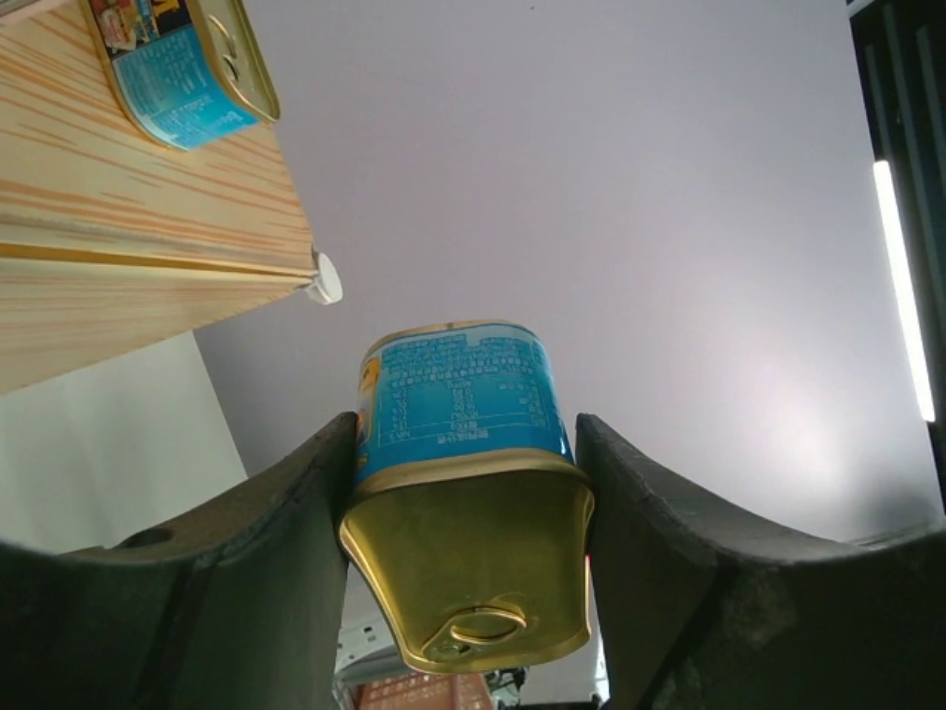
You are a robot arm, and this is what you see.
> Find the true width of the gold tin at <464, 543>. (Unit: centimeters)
That'd be about 4.8 centimeters.
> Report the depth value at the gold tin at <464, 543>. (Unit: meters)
0.127 meters from the camera.
